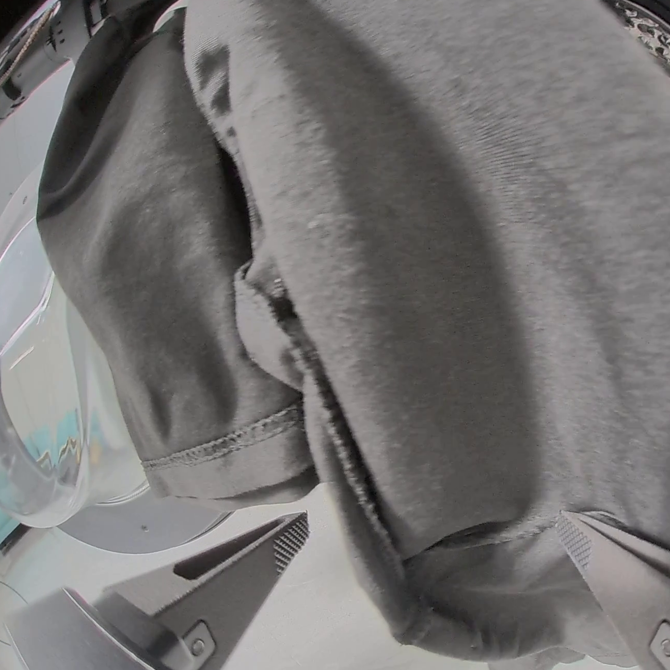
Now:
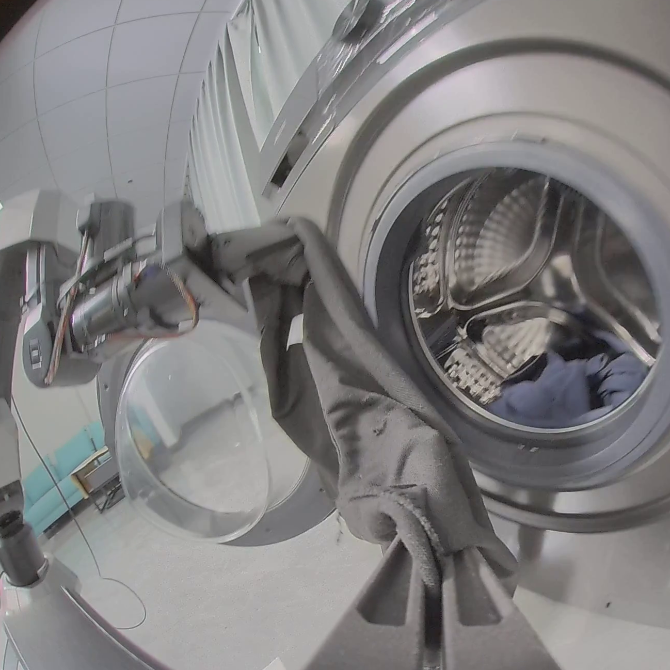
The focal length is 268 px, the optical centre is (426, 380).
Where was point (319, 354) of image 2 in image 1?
moved
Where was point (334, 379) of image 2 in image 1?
moved
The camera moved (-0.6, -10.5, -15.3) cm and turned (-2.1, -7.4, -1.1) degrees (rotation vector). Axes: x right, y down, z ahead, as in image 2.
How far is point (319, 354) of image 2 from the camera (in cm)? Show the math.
In image 1: it moved, so can't triangulate
Depth ~ 14.8 cm
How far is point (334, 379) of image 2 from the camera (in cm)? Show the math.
In image 1: it moved, so can't triangulate
Depth ~ 14.0 cm
